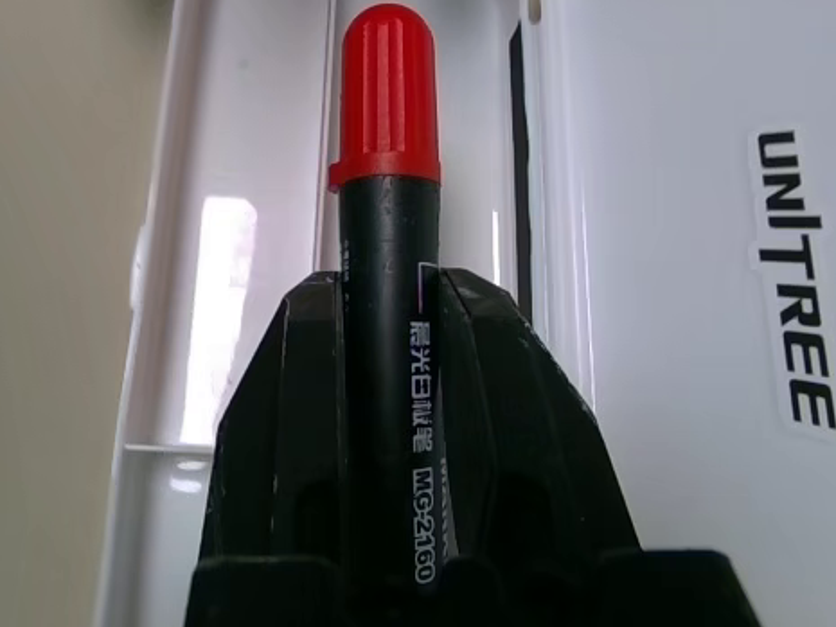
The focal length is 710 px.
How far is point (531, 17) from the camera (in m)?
0.180
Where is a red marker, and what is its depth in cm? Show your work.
Location: (389, 166)
Edges: (382, 4), (390, 590)
Apparent size = √((390 − 382)² + (590 − 4)²) = 586 px
True size ≈ 9.5 cm
Depth = focal length × true size / apparent size = 710 × 9.5 / 586 = 11.5 cm
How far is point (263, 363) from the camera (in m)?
0.099
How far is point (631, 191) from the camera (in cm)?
15.0
